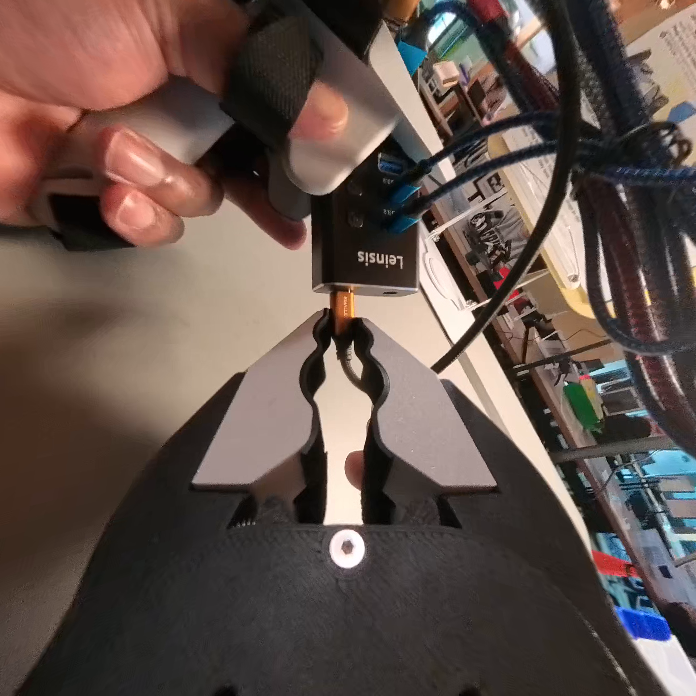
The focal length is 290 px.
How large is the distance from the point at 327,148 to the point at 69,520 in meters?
0.159

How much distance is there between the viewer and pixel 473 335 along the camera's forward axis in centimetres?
11.3

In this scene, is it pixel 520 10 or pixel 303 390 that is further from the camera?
pixel 520 10

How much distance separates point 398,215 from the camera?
127mm

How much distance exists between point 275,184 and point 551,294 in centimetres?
184.1

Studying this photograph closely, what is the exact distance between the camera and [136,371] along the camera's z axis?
0.129 meters

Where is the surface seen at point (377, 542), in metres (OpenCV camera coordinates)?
(0.005, 0.034, 0.052)

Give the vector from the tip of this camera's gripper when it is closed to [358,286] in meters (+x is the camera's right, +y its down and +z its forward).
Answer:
(0.006, -0.014, -0.026)

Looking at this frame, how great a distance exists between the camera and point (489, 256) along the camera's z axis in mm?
1901

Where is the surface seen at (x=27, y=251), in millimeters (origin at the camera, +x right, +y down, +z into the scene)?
(-129, -39, 117)

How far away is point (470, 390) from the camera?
16.07 inches

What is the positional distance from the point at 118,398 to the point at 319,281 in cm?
9.6

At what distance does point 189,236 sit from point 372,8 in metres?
0.137

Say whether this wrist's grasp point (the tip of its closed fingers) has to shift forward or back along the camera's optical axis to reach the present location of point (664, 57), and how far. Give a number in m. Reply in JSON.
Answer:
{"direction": "forward", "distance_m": 0.200}

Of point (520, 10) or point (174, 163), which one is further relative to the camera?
point (520, 10)

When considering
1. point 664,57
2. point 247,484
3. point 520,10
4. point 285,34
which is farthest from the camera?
point 520,10

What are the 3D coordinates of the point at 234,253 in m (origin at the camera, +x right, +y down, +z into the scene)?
(-0.076, -0.063, 0.195)

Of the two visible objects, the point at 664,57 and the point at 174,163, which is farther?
the point at 664,57

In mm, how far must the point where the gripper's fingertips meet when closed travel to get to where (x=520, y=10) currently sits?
7106

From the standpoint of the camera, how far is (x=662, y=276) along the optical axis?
2.96 inches

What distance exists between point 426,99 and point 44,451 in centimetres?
462.5

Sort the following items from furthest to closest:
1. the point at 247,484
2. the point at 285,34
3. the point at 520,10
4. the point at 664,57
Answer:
the point at 520,10
the point at 664,57
the point at 285,34
the point at 247,484

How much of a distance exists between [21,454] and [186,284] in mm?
98

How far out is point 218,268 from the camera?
18.1 centimetres

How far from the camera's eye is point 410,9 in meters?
0.128

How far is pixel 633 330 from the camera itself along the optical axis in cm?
8.0

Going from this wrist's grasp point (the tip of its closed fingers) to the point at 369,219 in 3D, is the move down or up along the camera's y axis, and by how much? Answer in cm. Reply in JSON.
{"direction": "up", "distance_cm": 4.3}
